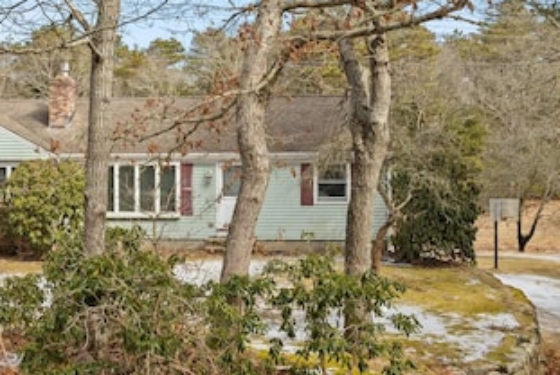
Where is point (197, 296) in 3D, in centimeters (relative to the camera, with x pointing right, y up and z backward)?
(-61, -79, -636)

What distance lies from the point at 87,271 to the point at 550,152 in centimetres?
2372

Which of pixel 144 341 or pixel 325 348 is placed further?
pixel 325 348

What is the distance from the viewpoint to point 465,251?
20.1 metres

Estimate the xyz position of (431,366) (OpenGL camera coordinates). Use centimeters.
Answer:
(164, -197, -992)

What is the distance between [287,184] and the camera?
75.8 ft

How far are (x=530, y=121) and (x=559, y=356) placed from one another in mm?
18637

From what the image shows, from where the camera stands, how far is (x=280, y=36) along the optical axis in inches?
336

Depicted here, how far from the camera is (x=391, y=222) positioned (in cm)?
1555

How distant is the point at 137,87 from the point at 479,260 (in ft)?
69.5

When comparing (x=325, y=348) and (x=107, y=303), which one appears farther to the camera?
(x=325, y=348)

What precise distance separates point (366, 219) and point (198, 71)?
28.0m

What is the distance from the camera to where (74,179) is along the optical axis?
19318mm

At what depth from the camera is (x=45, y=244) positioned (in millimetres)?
19026

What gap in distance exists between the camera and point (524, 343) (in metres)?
11.3

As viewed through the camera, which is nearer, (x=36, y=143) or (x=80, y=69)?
(x=36, y=143)

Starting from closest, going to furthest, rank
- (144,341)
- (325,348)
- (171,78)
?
(144,341), (325,348), (171,78)

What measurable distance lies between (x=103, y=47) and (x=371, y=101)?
3792 mm

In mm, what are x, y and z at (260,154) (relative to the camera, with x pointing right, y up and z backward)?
(-200, 327, -8570)

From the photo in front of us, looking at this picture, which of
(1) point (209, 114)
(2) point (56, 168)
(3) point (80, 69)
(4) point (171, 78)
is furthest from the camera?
(4) point (171, 78)

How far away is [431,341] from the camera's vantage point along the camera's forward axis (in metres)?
11.3

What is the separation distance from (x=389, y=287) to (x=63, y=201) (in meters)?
12.9

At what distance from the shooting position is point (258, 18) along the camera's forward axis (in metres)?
8.70
